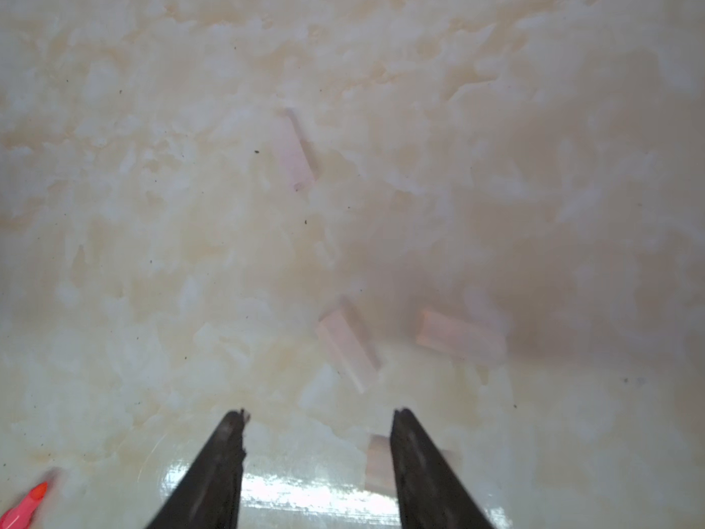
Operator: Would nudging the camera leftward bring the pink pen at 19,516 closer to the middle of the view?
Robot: yes
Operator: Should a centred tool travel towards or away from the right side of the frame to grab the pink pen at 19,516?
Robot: away from
